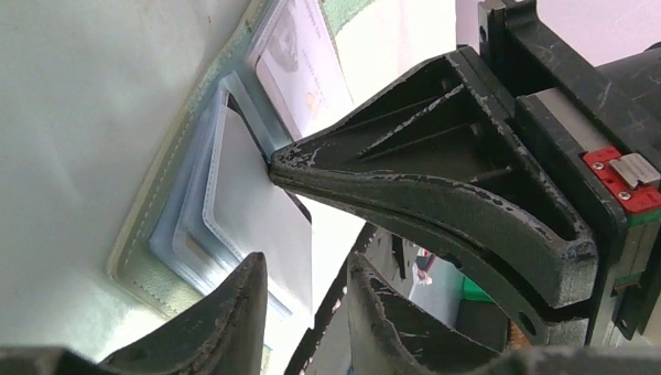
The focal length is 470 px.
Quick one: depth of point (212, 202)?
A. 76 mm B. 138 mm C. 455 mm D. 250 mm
B
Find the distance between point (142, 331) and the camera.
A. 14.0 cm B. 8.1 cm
A
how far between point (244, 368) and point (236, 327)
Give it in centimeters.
1.1 cm
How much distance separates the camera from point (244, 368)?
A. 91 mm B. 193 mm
A
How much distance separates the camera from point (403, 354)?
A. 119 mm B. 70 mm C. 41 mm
B
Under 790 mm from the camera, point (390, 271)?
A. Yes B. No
A
